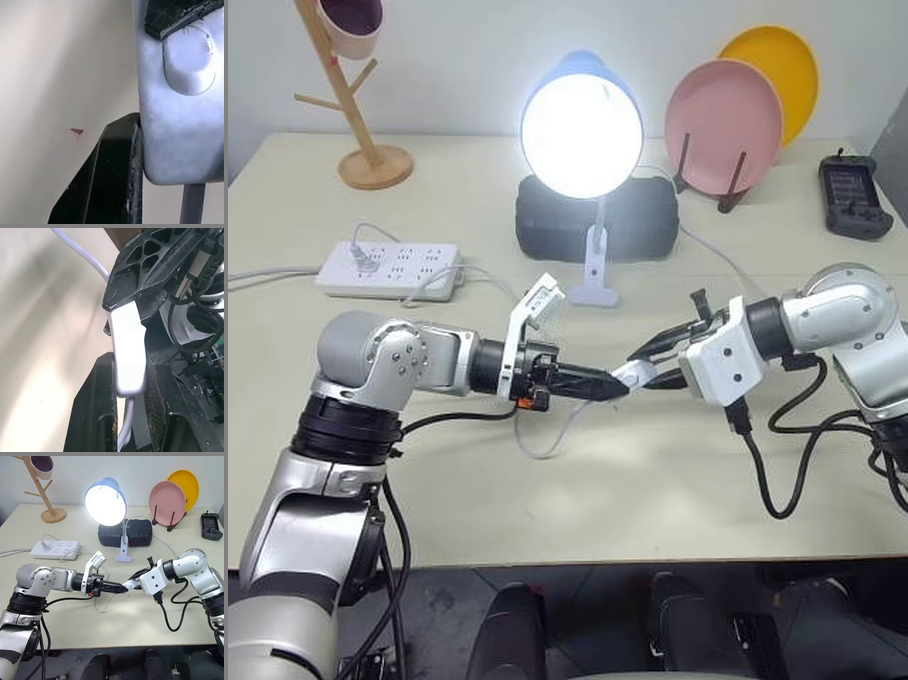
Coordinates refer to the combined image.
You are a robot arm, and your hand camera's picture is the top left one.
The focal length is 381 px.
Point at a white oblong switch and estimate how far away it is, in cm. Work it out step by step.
Pixel: (190, 90)
Edges: (176, 32), (205, 90)
Size in pixels = √((205 − 176)² + (90 − 32)²) = 65 px
Real size ≈ 1.5 cm
Distance from the camera = focal length × real size ÷ size in pixels = 381 × 1.5 ÷ 65 = 8.8 cm
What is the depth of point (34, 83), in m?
0.185
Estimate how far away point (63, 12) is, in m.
0.199
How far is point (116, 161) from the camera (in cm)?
7.2
